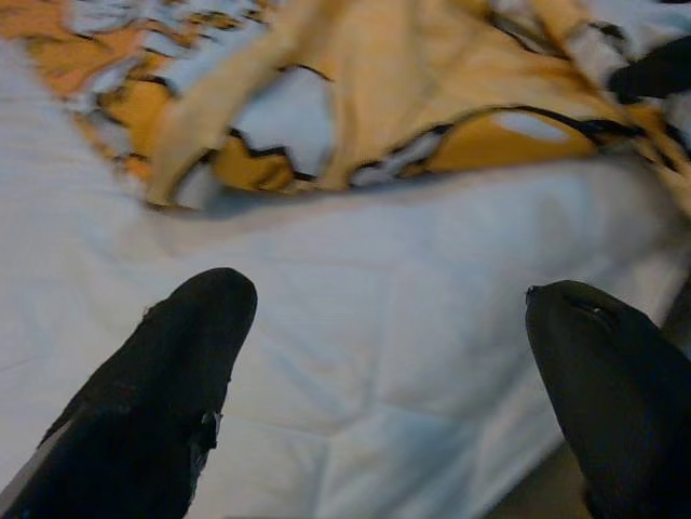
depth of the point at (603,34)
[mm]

297 mm

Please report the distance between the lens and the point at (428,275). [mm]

295 mm

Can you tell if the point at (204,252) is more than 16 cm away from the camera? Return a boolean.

True

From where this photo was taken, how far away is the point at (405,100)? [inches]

12.3 in

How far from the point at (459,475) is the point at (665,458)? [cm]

25.7 cm

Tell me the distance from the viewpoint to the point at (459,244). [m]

0.302 m

